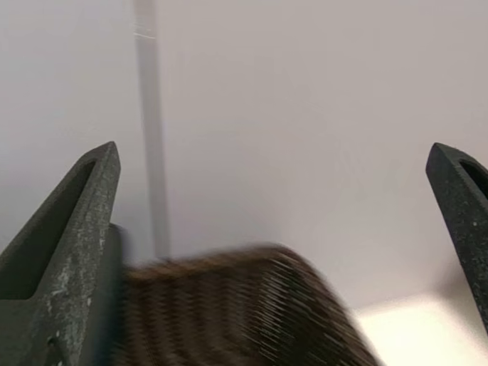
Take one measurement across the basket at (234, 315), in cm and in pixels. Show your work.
Real span ≈ 18.4 cm
Edges: (123, 330), (356, 332)
Span in pixels = sqrt((356 - 123)^2 + (332 - 330)^2) = 233 px
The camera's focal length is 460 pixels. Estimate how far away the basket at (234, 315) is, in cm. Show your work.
Depth = focal length * real span / span in pixels = 460 * 18.4 / 233 = 36.3 cm
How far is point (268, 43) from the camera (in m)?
0.318
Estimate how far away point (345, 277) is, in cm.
44.6
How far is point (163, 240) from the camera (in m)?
0.368
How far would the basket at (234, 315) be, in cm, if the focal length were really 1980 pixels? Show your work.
Depth = focal length * real span / span in pixels = 1980 * 18.4 / 233 = 156.4 cm
